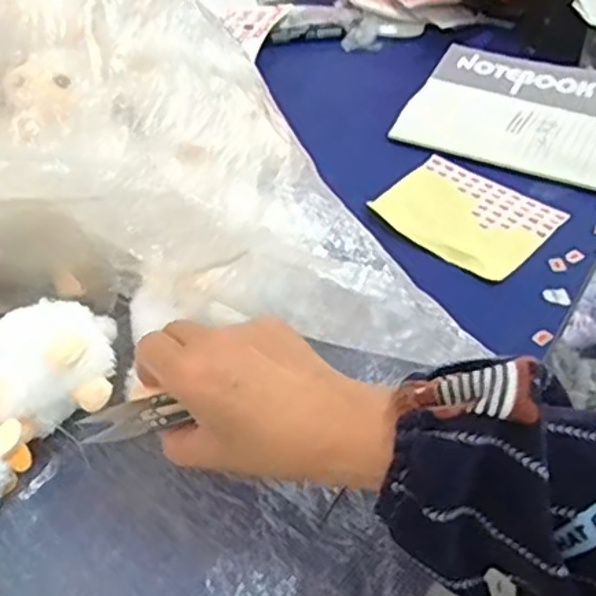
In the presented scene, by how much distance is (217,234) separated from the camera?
0.40m

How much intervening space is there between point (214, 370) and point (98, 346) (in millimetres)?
91

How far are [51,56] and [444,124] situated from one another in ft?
1.07

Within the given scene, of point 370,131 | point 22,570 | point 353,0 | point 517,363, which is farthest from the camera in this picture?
point 353,0

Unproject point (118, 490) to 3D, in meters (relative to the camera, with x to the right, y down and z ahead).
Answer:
(-0.098, 0.105, 0.409)

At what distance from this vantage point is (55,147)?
0.43 metres

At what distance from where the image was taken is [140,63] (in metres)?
0.45

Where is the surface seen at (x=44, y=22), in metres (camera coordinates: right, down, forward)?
(-0.141, -0.151, 0.437)

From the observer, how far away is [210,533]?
0.39 metres

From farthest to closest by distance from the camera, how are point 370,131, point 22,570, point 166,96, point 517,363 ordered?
point 370,131
point 166,96
point 22,570
point 517,363

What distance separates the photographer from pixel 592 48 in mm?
724

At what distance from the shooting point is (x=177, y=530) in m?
0.39

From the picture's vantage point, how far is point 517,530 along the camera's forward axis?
31.8 centimetres

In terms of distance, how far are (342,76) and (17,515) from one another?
50.9cm

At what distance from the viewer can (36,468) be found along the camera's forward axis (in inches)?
16.60

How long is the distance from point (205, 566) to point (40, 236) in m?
0.21

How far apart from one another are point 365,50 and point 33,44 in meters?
0.40

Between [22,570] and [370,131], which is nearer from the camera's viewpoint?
[22,570]

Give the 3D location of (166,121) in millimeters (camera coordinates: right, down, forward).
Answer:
(-75, -100, 448)

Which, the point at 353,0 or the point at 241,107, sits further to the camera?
the point at 353,0

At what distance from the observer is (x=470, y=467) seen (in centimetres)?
32.0

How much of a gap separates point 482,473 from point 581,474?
0.133ft
